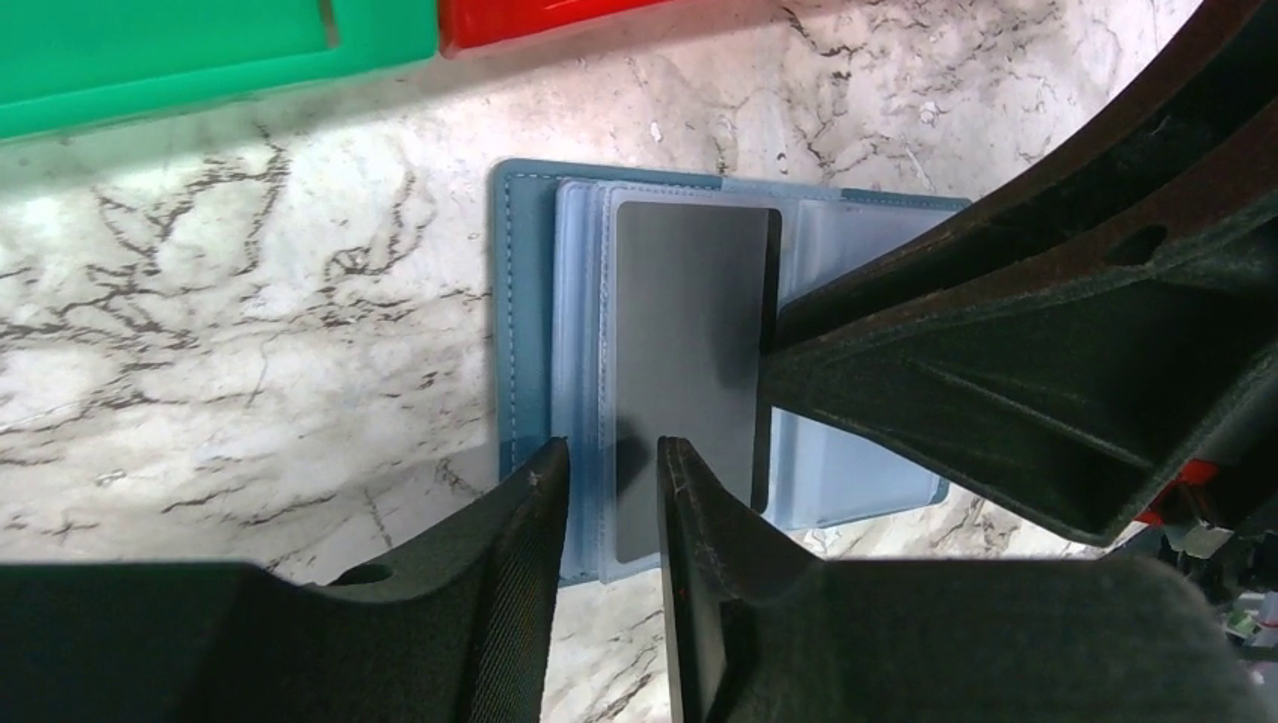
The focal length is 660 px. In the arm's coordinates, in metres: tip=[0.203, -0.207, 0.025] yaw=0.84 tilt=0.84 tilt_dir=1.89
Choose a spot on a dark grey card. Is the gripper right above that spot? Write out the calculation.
Dark grey card: at (694, 302)
Going straight down, the gripper lands at: (590, 437)
Error right in the picture ≈ 0.028 m
Error up in the picture ≈ 0.033 m
Picture right, in the arm's axes = (cos(yaw), sin(yaw)) = (cos(0.84), sin(0.84)) = (0.667, 0.745)
Picture up, in the arm's axes = (-sin(yaw), cos(yaw)) = (-0.745, 0.667)
Move = error right * picture right + error up * picture up = 0.028 * (0.667, 0.745) + 0.033 * (-0.745, 0.667) = (-0.006, 0.043) m
Goal = tip + move = (0.203, -0.207) + (-0.006, 0.043) = (0.197, -0.164) m
Distance to move = sqrt((-0.006)^2 + 0.043^2) = 0.043 m
Lined up (within 0.02 m)? 0.043 >= 0.02, so no
